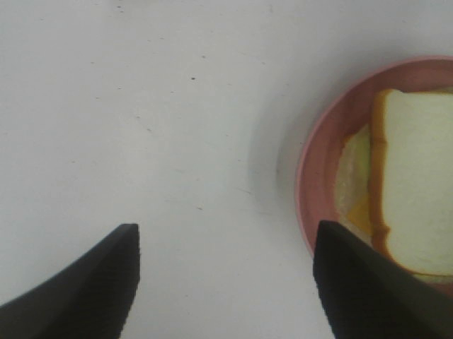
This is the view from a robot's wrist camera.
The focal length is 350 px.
[request] Which side of the image, left or right, is farther from the pink plate @ (308, 191)?
[reply] left
[request] If this photo were flipped vertically, would the sandwich @ (417, 183) appear on the left or right side of the gripper?
[reply] right
